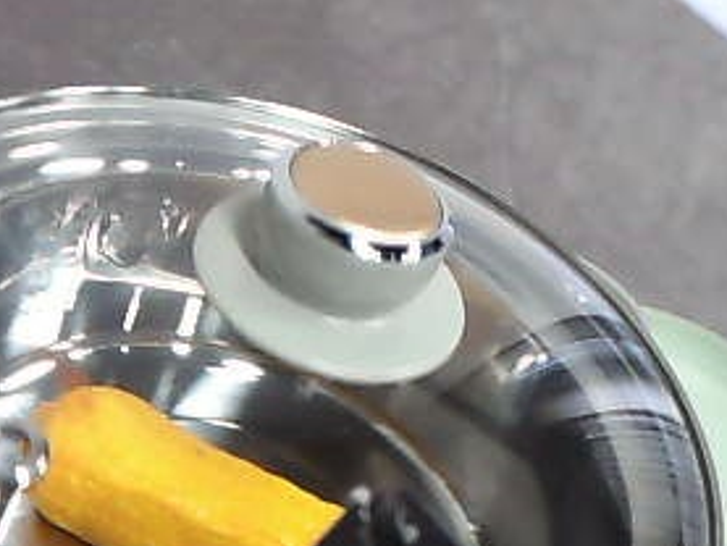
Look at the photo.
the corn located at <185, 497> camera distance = 0.31 meters.
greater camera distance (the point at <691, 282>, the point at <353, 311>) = The point at <691, 282>.
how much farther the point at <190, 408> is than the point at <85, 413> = 0.05 meters.
